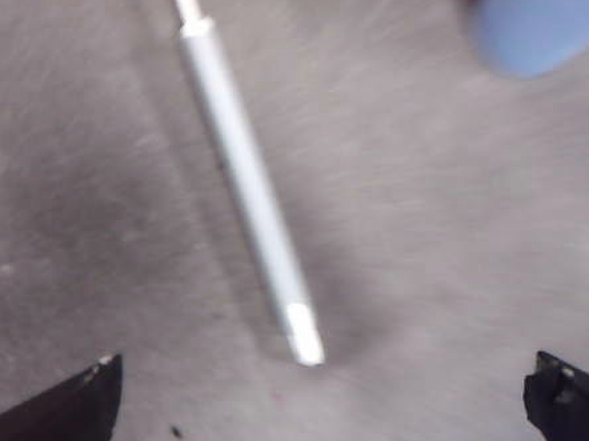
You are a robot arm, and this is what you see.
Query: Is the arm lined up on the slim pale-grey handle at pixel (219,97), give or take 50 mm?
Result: No
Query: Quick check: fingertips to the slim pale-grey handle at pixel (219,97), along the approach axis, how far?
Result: 17.2 cm
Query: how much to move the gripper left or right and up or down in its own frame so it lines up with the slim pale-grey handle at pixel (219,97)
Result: Left: 5.1 cm, up: 4.1 cm
